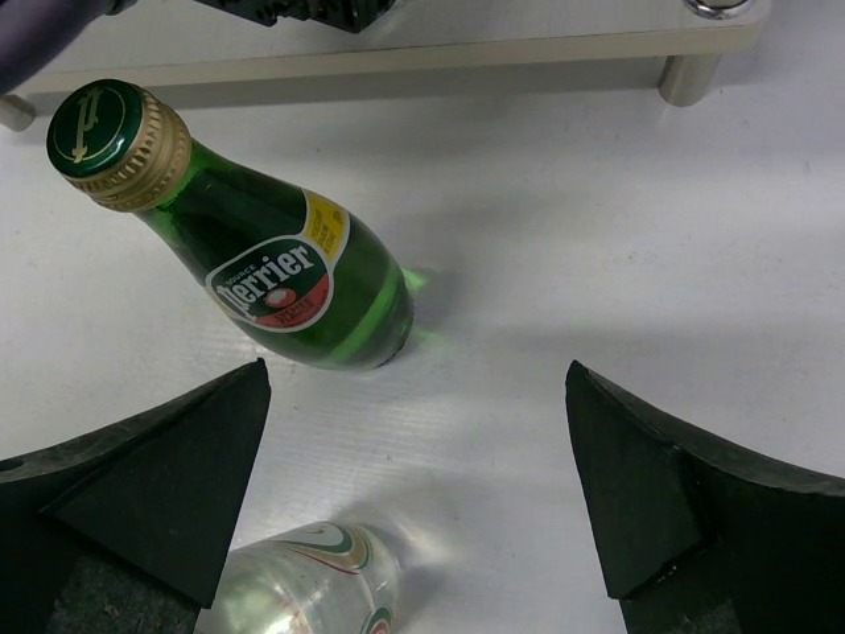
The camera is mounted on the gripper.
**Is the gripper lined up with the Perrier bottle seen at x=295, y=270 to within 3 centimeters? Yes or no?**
no

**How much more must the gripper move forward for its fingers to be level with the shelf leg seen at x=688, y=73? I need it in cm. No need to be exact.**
~18 centimeters

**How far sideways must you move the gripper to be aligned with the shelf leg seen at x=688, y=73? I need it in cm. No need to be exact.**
13 centimeters right

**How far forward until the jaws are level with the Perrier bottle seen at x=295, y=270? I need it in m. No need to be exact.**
~0.04 meters

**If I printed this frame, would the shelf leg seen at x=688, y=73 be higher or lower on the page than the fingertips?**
higher

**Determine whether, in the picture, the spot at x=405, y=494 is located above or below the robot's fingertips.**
below

